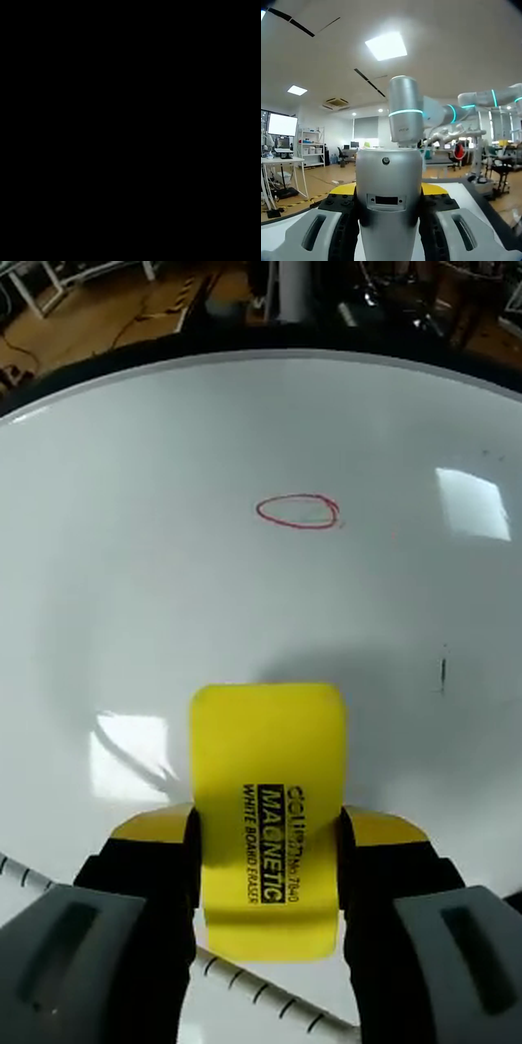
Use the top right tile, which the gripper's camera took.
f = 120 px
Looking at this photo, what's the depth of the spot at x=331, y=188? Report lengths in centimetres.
I'd estimate 207.5 centimetres.
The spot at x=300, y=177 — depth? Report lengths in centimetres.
That's 234.3 centimetres.
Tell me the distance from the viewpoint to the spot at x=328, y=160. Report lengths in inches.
Approximately 180.7 inches.
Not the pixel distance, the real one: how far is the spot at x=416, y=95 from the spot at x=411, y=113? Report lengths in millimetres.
About 60 millimetres, straight-line.
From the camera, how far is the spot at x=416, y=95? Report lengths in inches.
Its depth is about 12.3 inches.
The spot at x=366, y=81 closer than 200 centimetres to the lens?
nope
